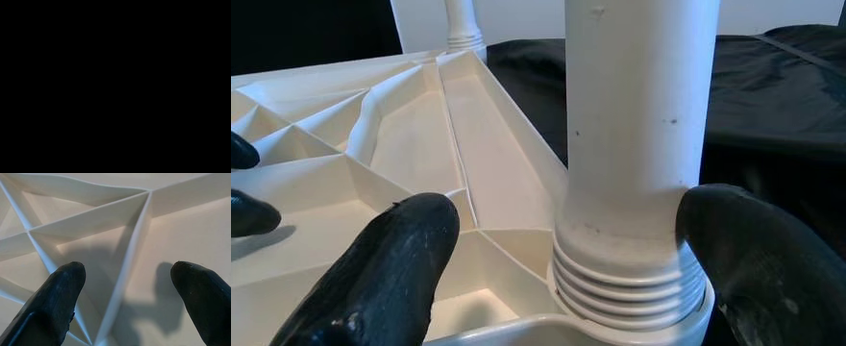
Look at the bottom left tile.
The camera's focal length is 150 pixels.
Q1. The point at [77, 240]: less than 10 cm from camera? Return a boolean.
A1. false

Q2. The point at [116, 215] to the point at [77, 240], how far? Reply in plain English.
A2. The segment joining the point at [116, 215] and the point at [77, 240] has a length of 4.9 cm.

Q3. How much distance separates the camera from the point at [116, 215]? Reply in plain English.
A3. Relative to the camera, the point at [116, 215] sits at a depth of 11.1 cm.

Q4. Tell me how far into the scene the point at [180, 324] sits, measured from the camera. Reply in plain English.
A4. The distance from the camera to the point at [180, 324] comes out to 10.1 cm.

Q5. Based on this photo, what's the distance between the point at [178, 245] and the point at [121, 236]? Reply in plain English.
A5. distance from the point at [178, 245] to the point at [121, 236] is roughly 4.6 cm

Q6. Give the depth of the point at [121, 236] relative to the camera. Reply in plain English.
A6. The z-distance from the camera to the point at [121, 236] is 12.4 cm.

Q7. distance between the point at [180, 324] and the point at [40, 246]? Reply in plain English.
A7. A straight line from the point at [180, 324] to the point at [40, 246] would be 12.4 cm long.

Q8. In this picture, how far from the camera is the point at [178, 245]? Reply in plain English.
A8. The distance from the camera to the point at [178, 245] comes out to 11.4 cm.

